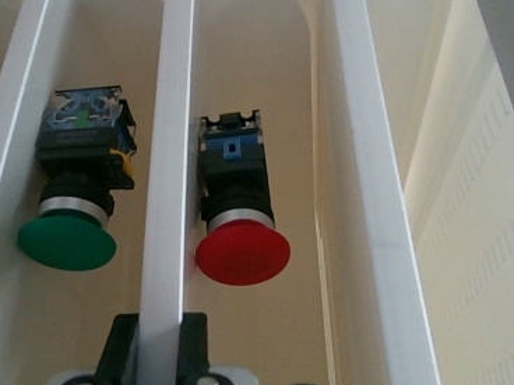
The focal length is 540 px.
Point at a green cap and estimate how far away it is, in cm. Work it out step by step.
Position in the image: (67, 240)
Endpoints: (18, 239), (112, 239)
Span in pixels = 112 - 18 = 94 px
Actual span ≈ 3.5 cm
Depth = focal length × actual span / span in pixels = 540 × 3.5 / 94 = 20.1 cm
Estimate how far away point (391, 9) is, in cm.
26.8
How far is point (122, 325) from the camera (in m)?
0.152
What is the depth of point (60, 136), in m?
0.230
